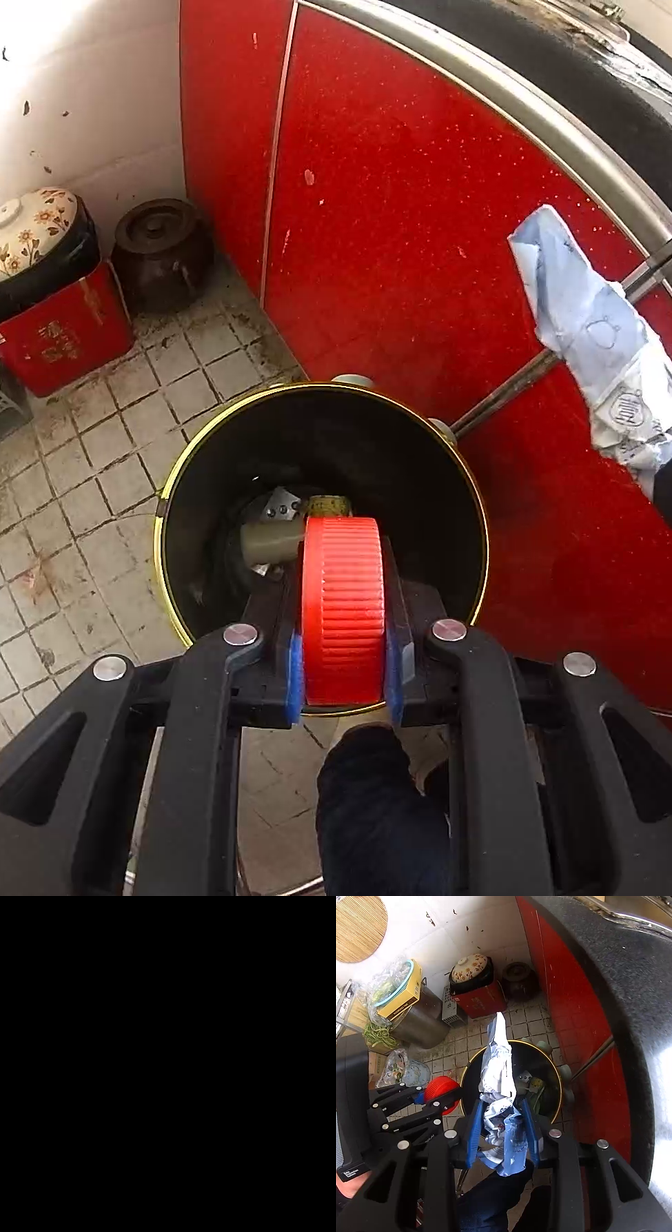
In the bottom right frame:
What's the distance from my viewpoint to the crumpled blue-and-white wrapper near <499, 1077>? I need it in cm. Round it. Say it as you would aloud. twelve centimetres
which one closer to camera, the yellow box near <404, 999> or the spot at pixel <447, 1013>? the yellow box near <404, 999>
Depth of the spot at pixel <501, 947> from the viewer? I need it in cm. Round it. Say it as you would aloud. seventy-five centimetres
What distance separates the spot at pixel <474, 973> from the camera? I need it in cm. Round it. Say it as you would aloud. seventy centimetres
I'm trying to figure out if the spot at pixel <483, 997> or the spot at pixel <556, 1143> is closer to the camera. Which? the spot at pixel <556, 1143>
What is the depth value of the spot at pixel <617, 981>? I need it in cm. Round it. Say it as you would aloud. eight centimetres
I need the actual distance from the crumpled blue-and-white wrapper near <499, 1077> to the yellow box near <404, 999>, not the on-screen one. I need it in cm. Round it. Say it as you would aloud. seventy-eight centimetres
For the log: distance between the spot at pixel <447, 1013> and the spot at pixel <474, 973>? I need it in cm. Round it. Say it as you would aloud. thirty-three centimetres
